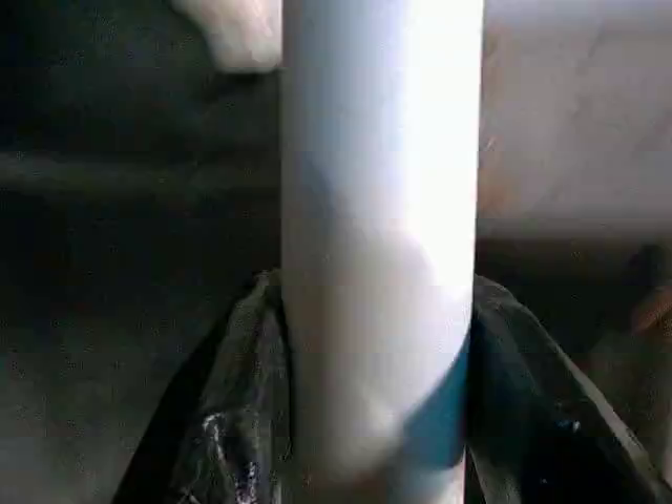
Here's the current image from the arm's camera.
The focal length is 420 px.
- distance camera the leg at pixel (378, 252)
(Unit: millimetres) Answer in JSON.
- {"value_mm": 77}
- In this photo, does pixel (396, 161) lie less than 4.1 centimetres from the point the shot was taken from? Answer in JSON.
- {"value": false}
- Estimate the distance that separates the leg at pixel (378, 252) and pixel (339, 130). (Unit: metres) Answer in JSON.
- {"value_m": 0.023}
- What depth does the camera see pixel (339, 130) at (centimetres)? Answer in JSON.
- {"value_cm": 7.5}
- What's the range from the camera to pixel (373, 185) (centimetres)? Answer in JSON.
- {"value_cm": 7.5}
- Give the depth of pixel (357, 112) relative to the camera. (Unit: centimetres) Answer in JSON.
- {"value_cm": 7.4}
